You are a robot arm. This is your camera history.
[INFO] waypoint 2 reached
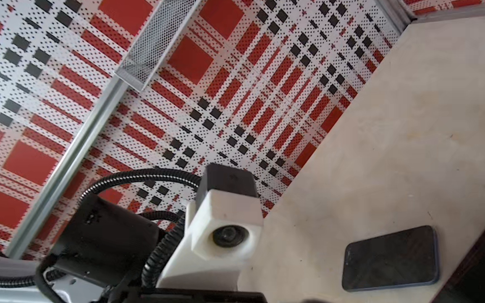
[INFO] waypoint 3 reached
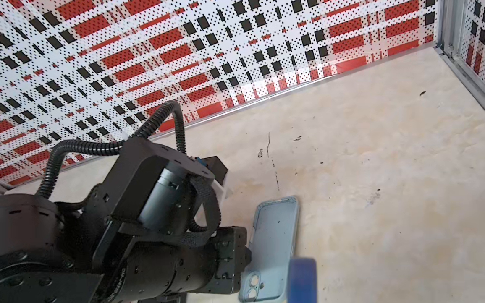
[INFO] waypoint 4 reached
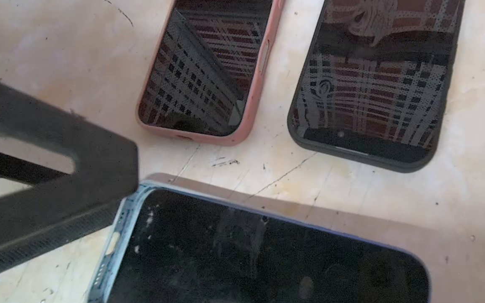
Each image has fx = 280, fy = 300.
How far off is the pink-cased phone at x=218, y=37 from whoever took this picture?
18.3 centimetres
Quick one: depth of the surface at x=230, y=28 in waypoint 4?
18.2 centimetres
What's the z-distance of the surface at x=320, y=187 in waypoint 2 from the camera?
58.2 centimetres
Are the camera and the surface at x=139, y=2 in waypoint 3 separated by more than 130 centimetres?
no
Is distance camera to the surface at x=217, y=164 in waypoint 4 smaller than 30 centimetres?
yes
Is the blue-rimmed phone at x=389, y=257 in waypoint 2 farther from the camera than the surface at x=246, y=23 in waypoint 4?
yes
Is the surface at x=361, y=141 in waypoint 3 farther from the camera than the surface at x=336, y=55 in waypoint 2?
no
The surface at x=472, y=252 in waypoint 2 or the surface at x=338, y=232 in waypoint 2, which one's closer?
the surface at x=472, y=252 in waypoint 2
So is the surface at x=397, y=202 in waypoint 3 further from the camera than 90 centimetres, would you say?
no
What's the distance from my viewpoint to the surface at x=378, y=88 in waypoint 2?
59.6 centimetres
